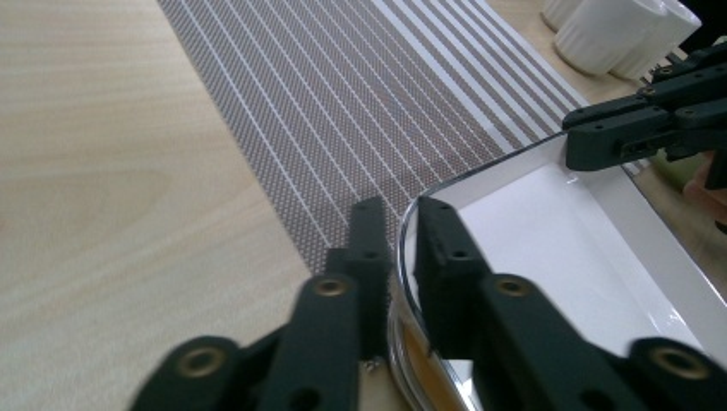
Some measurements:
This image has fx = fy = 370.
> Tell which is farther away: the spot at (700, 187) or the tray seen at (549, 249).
I think the spot at (700, 187).
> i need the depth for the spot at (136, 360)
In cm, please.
Maybe 10.8 centimeters.
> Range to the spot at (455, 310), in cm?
Roughly 7.4 centimeters from the viewpoint.
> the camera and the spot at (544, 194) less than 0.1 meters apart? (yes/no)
No.
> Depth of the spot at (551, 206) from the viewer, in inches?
7.5 inches, roughly.
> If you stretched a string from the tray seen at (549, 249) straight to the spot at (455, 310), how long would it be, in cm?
They're about 12.8 centimeters apart.
